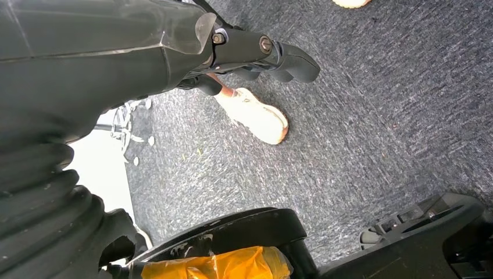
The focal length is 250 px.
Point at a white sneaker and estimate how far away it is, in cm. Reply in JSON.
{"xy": [261, 117], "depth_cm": 76.0}
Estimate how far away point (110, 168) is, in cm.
139.8
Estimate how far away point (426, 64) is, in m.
0.532
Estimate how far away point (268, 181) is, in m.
0.765
